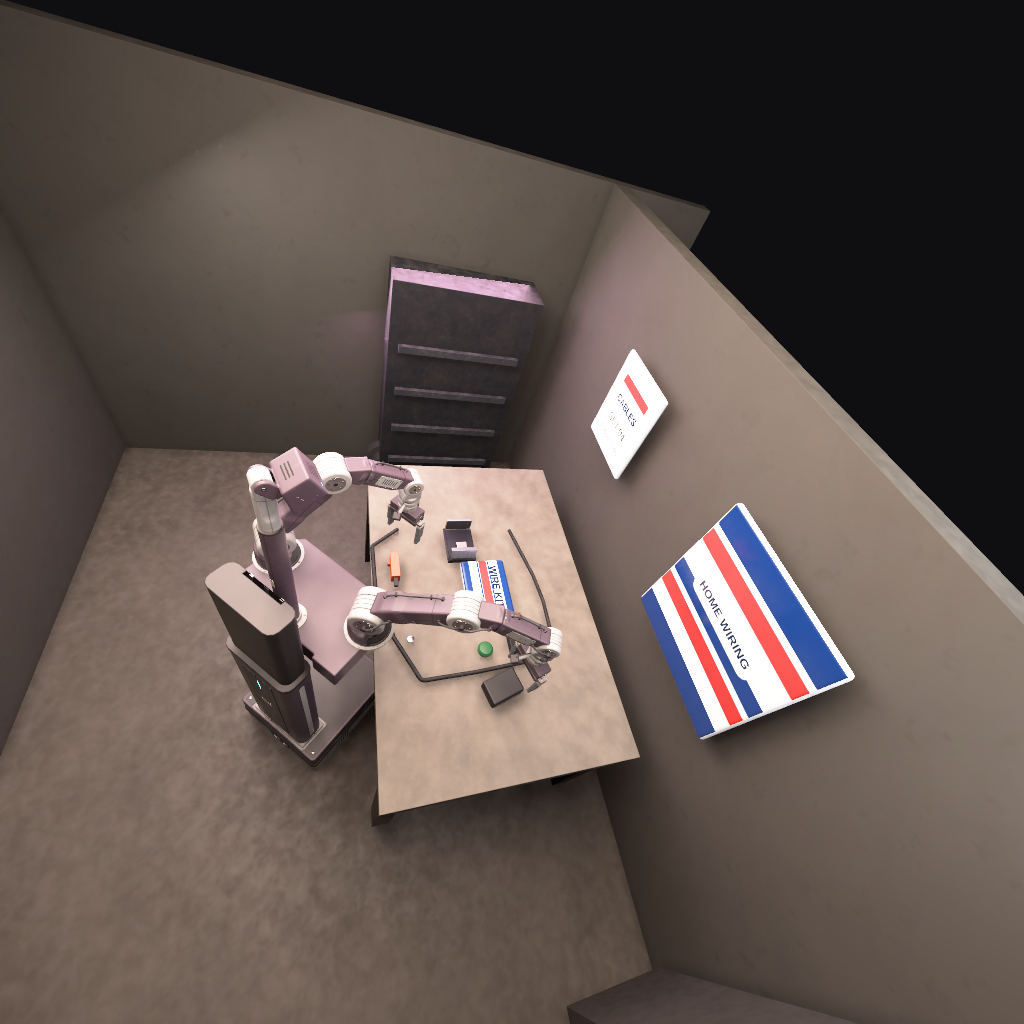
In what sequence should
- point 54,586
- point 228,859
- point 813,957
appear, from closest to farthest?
1. point 813,957
2. point 228,859
3. point 54,586

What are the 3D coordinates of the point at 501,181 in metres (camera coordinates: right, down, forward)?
(-0.046, -1.447, 1.959)

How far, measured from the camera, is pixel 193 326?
216.7 cm

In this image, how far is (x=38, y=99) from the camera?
4.901 ft

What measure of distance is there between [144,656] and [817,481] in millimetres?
2680

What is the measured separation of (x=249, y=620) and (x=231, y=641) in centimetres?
38.3

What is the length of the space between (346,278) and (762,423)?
1.936 m

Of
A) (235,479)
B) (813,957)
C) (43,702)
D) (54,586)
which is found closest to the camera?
(813,957)

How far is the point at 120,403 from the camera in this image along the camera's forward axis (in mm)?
2398

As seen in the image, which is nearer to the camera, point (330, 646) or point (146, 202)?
point (330, 646)

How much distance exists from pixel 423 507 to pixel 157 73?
5.697ft

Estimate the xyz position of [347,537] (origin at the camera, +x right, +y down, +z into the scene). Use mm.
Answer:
(-975, 151, 2652)

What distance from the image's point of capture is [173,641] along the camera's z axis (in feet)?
6.787

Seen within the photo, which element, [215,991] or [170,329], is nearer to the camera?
[215,991]

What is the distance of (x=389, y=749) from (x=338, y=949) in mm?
883

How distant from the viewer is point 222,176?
1749 mm

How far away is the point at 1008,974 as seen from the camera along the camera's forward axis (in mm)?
832

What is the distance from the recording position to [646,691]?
1.844 metres

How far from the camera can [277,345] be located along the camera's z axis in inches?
91.66

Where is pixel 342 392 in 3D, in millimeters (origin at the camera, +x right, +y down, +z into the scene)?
(-998, -703, 2634)

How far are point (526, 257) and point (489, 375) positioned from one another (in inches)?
23.77

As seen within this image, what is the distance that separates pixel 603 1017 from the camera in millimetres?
1438
